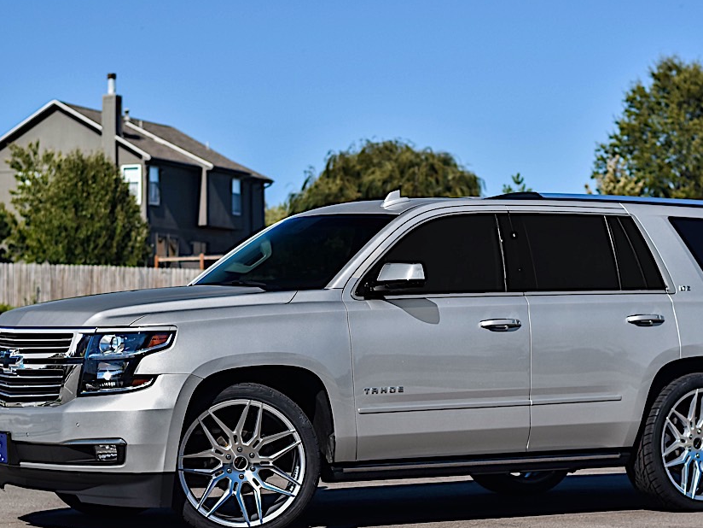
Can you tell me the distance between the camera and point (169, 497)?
26.7ft

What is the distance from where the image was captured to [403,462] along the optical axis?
8.80m

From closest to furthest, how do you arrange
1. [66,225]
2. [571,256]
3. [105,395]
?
[105,395] < [571,256] < [66,225]

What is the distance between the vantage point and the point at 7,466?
27.2ft

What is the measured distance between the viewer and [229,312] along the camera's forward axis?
840cm

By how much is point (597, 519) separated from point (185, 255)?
61.1 m

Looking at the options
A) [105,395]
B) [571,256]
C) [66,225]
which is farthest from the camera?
[66,225]

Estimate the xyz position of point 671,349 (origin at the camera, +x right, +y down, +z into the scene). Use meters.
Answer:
(2.18, 0.58, 9.64)

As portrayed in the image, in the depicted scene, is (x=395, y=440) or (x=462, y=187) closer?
(x=395, y=440)

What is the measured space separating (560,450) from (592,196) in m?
1.90

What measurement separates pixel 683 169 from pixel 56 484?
2686 inches

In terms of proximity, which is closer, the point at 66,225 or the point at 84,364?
the point at 84,364

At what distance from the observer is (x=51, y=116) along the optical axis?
66242 mm

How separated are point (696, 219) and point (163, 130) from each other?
2491 inches

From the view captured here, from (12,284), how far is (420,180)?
16.2 meters

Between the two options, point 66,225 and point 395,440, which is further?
point 66,225

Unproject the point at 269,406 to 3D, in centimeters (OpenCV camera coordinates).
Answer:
(-49, 84, 840)

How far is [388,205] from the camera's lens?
31.3 feet

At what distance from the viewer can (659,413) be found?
31.4ft

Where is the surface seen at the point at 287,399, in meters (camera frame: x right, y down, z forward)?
(-0.38, 0.80, 8.45)

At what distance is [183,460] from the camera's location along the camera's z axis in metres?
8.26

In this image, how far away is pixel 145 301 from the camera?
27.6 ft

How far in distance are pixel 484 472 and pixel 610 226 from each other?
2012 millimetres
